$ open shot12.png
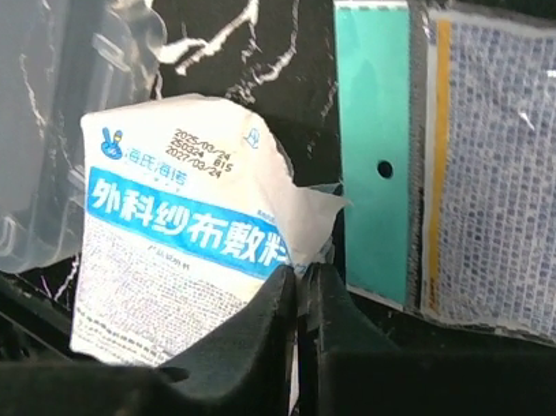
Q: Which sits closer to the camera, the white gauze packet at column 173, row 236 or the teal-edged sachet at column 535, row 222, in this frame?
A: teal-edged sachet
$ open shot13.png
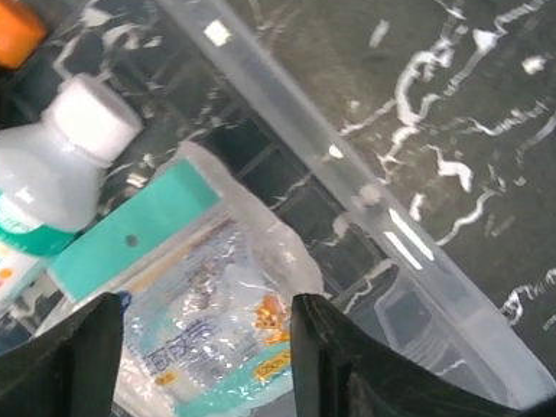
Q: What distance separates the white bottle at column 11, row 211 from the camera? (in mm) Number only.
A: 185
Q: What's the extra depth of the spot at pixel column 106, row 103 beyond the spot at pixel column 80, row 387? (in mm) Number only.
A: 93
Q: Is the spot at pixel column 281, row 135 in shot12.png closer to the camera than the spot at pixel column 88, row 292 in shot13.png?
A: Yes.
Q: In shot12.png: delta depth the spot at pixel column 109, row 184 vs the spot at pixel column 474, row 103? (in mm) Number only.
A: 54
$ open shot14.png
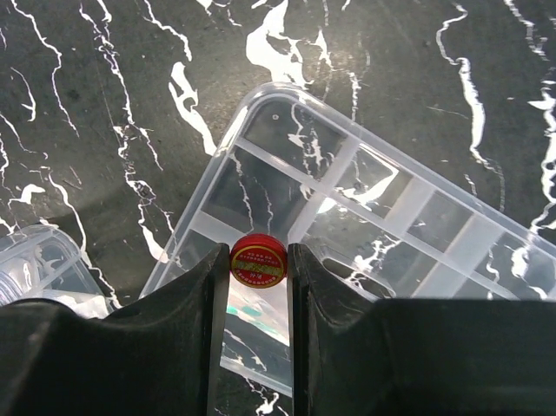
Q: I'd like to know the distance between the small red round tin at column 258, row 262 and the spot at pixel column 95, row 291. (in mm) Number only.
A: 128
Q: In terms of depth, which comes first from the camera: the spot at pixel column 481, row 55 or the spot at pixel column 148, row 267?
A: spot at pixel column 481, row 55
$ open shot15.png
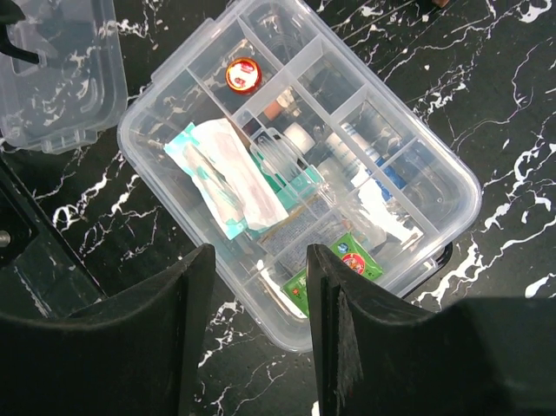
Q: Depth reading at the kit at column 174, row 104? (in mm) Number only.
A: 251
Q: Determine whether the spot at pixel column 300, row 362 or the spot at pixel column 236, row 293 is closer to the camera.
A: spot at pixel column 236, row 293
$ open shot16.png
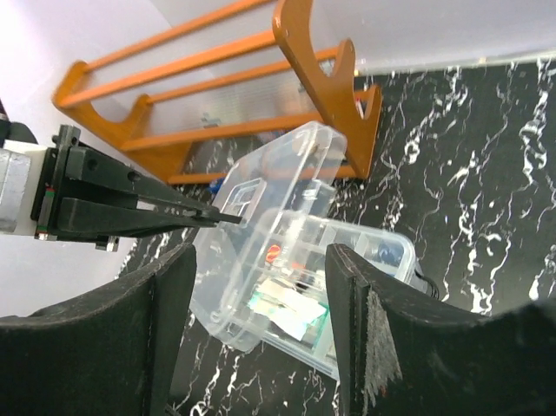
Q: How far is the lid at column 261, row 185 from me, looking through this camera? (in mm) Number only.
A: 282
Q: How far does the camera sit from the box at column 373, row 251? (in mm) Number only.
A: 378
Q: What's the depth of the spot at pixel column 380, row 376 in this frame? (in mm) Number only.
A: 76
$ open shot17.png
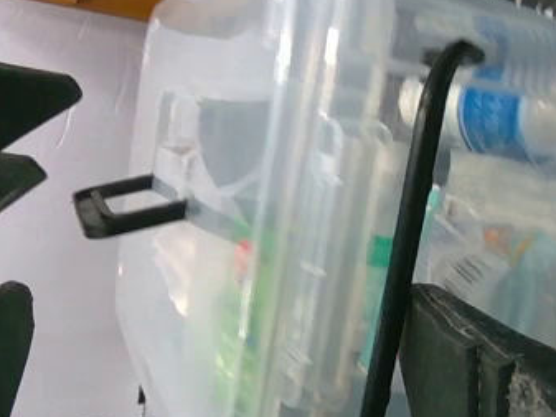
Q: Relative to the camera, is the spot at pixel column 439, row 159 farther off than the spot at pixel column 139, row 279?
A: No.
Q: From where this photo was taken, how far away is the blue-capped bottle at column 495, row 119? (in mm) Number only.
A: 167
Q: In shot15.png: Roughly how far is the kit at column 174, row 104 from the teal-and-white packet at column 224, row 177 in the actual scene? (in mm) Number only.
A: 69
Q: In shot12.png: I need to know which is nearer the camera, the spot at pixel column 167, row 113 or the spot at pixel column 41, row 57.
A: spot at pixel column 167, row 113
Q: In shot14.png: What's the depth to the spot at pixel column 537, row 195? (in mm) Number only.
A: 199
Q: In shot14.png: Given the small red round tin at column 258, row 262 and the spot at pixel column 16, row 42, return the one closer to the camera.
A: small red round tin at column 258, row 262
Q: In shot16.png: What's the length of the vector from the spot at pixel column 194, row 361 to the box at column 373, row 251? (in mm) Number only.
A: 376
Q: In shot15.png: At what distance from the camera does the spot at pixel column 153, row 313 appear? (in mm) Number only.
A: 74
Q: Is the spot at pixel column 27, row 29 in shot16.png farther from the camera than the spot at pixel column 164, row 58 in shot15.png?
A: Yes.
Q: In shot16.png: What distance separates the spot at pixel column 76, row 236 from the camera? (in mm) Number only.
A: 243
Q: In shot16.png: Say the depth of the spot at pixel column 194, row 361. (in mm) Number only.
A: 571
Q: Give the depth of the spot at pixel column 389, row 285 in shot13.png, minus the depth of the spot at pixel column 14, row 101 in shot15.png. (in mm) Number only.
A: -171
